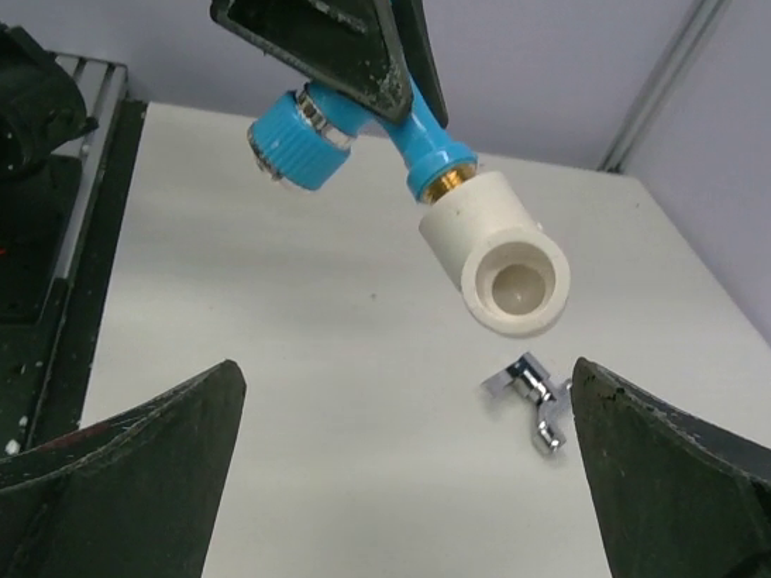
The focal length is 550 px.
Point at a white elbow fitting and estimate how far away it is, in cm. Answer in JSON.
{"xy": [509, 269], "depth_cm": 18.5}
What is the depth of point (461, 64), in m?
0.753
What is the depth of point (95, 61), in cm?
64.5
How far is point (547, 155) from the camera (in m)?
0.898
